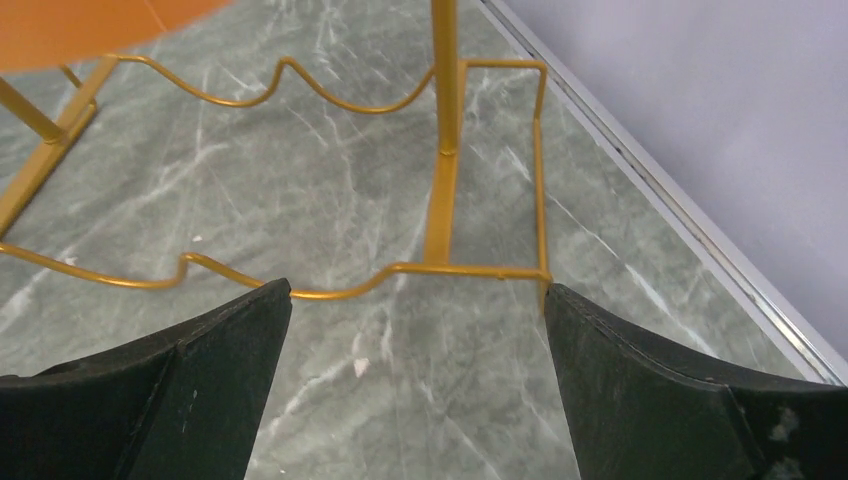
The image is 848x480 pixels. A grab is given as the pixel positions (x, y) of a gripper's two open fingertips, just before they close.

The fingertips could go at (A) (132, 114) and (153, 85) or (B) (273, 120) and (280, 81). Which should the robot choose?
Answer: B

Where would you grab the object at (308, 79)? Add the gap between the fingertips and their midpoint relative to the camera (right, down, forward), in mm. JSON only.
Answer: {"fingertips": [[279, 115], [293, 83]], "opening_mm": 33, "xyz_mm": [-104, -99, 308]}

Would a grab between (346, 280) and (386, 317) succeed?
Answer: No

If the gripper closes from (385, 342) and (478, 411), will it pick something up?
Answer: No

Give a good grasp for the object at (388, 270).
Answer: [[361, 272], [370, 325]]

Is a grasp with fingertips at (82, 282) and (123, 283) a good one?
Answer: No

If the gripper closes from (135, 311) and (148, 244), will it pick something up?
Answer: No

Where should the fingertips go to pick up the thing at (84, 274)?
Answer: [[86, 302], [118, 264]]

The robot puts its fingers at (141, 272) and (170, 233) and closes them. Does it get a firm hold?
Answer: No

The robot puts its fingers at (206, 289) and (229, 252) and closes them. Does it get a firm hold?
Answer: Yes

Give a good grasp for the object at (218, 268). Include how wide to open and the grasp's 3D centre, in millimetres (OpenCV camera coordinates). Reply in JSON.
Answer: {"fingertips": [[200, 290], [226, 249]], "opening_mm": 28, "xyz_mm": [-126, 18, 250]}

